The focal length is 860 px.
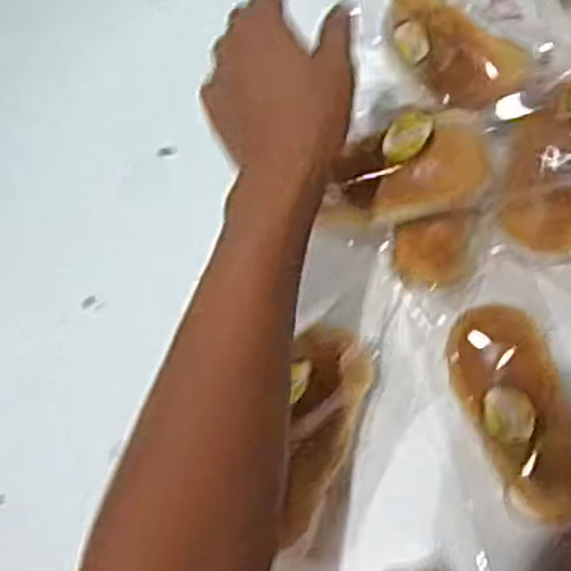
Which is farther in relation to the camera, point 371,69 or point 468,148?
point 371,69

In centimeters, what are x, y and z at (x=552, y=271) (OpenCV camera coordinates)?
(18.6, -1.0, 59.3)

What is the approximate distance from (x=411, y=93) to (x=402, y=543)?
0.341m

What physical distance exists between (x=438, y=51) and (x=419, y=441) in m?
0.274

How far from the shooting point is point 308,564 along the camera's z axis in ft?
1.796

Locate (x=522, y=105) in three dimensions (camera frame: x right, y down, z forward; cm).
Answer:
(16.5, -12.5, 58.9)

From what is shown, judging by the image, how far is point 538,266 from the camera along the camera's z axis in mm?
591

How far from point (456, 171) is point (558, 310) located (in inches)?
4.64

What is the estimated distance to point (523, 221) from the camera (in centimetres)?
59.4

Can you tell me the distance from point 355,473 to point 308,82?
0.856 feet

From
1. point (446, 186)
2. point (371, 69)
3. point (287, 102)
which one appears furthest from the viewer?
point (371, 69)

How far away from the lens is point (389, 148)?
0.558m

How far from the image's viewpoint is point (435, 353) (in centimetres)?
58.7

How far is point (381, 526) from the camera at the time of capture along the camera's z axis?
56.1cm

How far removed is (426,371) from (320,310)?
8.4cm

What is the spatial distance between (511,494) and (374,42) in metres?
0.353

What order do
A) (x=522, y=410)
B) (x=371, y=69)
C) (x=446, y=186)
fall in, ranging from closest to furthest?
(x=522, y=410) → (x=446, y=186) → (x=371, y=69)

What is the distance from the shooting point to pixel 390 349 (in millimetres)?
590

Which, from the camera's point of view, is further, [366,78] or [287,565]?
[366,78]

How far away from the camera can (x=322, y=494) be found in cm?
56.4

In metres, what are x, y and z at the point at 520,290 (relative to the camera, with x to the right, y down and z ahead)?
(0.161, 0.003, 0.583)

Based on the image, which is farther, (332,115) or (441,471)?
(441,471)

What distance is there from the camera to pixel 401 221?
1.941ft
